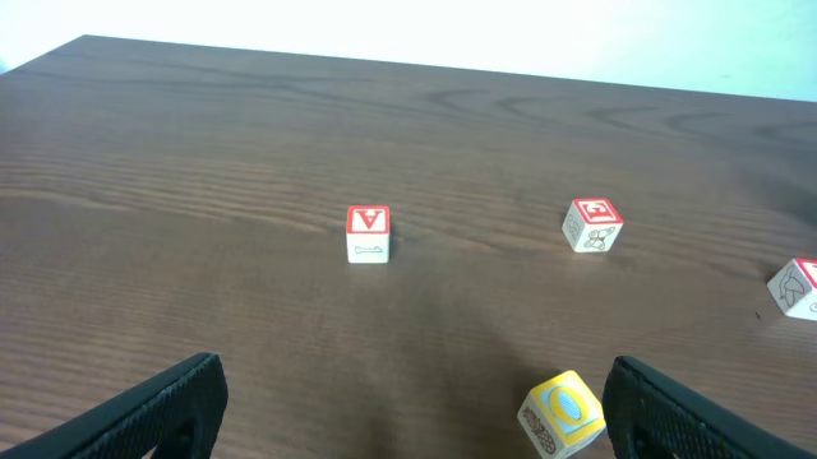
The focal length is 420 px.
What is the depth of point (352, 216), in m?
0.30
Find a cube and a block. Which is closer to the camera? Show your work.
Cube: at (367, 218), depth ≈ 29.8 cm
Block: at (559, 415), depth ≈ 20.2 cm
Depths: 20.2 < 29.8
Closer to the camera: block
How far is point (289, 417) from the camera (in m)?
0.22
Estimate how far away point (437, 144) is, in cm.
43.2
